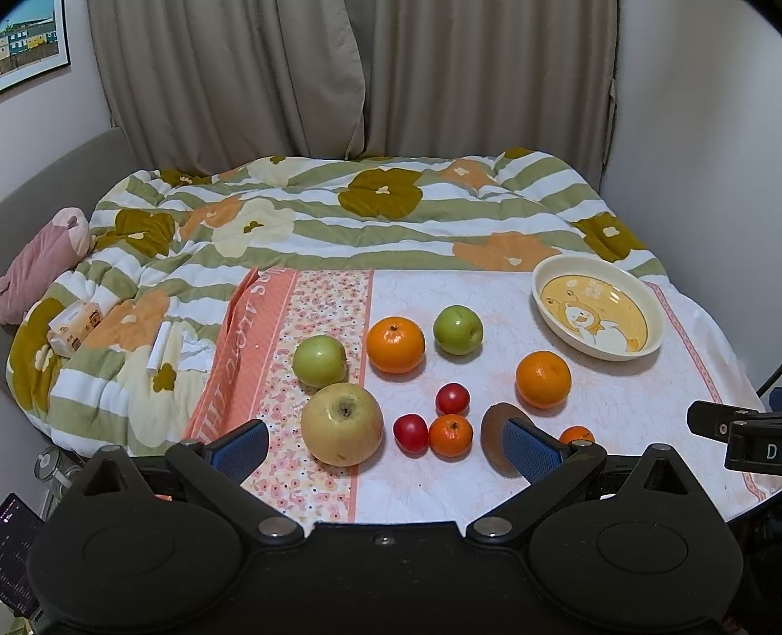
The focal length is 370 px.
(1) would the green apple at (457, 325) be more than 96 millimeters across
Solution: no
